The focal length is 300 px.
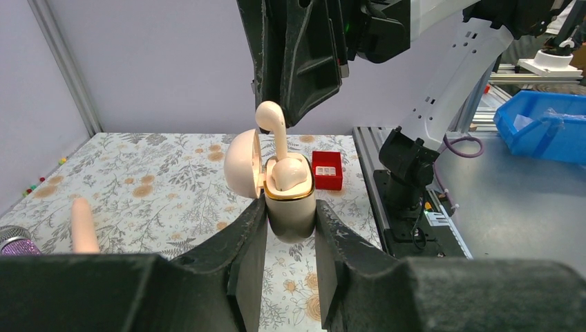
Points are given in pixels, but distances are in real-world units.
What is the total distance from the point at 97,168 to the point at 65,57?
28.9 centimetres

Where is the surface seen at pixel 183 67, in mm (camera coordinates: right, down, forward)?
(-279, -256, 745)

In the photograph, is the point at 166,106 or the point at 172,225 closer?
the point at 172,225

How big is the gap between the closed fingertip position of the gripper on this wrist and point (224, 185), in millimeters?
506

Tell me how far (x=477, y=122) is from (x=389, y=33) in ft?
2.269

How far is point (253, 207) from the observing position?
12.7 centimetres

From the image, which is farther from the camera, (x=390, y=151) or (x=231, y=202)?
(x=231, y=202)

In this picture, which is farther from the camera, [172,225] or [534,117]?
[534,117]

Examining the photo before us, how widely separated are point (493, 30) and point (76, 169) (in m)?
0.848

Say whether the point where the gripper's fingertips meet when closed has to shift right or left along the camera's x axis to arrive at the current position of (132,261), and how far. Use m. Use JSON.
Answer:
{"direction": "left", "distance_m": 0.016}

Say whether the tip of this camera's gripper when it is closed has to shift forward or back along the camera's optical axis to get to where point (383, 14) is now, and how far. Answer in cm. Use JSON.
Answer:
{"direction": "forward", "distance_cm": 14.3}

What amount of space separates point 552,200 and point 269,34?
689 millimetres

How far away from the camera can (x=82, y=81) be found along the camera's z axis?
764 mm

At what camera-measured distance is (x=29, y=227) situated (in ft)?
1.756

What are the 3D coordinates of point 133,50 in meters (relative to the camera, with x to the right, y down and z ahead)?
(-0.394, -0.290, 0.721)

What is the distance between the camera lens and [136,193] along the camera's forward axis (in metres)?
0.614

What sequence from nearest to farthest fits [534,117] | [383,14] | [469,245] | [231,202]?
[383,14] → [469,245] → [231,202] → [534,117]

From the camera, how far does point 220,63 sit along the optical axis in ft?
2.430

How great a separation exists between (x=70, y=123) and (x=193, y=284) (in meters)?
0.923

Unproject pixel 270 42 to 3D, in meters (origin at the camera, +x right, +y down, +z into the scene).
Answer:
(-0.015, -0.078, 0.182)

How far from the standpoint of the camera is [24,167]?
0.633 m

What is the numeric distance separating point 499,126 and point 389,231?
49.9cm

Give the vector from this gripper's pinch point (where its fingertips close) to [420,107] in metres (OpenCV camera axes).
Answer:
(0.205, -0.118, 0.326)

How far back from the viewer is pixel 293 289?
438mm

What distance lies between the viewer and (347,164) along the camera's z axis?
69.8cm

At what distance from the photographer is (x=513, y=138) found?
0.701 metres

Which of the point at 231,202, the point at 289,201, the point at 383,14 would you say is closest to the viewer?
the point at 289,201
